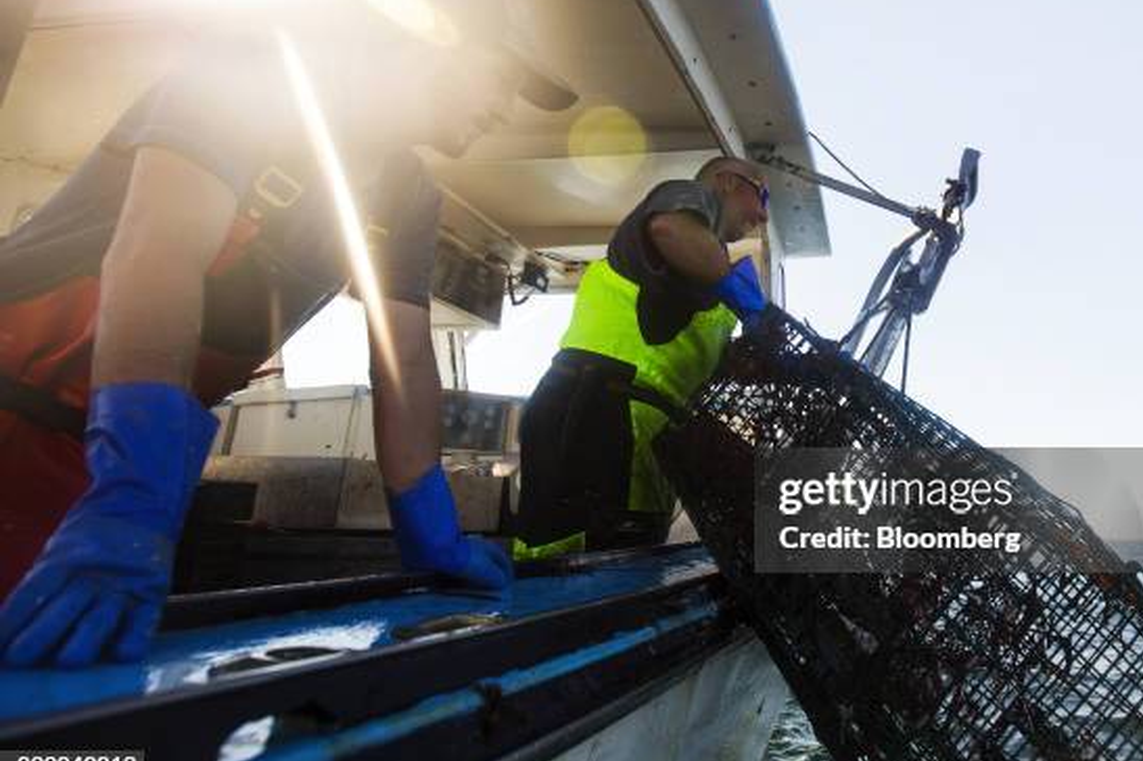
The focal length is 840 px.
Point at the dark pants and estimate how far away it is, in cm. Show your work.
Pixel: (581, 456)
Edge pixels: (573, 350), (588, 546)
Size in the image = sqrt((588 - 573)^2 + (546 - 350)^2) = 197 px
Physical size ≈ 47.7 cm
Depth = focal length * physical size / size in the image = 840 * 47.7 / 197 = 203.4 cm
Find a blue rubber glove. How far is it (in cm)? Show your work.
Pixel: (444, 536)
Edge pixels: (400, 494), (502, 588)
Size in the image = sqrt((502 - 400)^2 + (588 - 494)^2) = 139 px
Physical size ≈ 24.0 cm
Depth = focal length * physical size / size in the image = 840 * 24.0 / 139 = 145.0 cm
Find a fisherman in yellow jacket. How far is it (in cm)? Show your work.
Pixel: (638, 362)
Edge pixels: (546, 555), (730, 157)
Size in the image = sqrt((730 - 546)^2 + (555 - 157)^2) = 438 px
Physical size ≈ 105.7 cm
Depth = focal length * physical size / size in the image = 840 * 105.7 / 438 = 202.7 cm
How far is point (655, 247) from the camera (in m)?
1.960
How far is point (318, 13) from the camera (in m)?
1.319
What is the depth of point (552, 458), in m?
2.034
